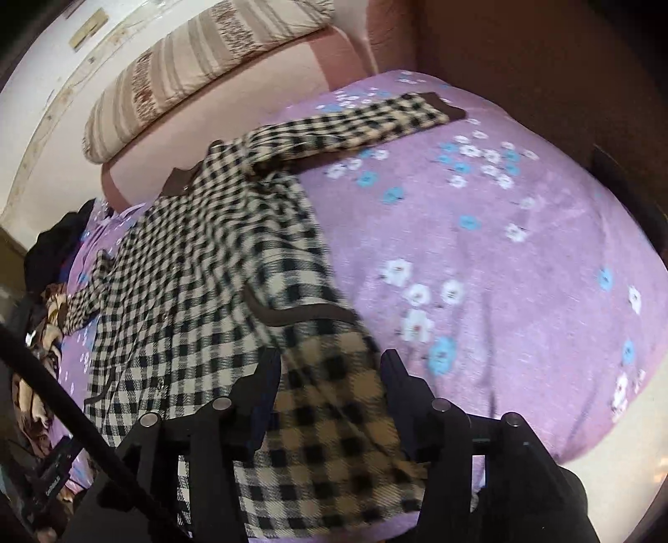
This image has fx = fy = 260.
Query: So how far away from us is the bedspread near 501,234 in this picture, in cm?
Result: 18.8 centimeters
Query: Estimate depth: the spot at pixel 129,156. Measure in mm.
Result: 475 millimeters
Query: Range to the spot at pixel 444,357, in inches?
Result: 6.3 inches
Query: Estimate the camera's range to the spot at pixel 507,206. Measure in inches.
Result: 7.8 inches
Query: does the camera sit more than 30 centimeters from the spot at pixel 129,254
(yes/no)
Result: Yes
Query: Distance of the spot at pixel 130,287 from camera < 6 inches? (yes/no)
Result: No
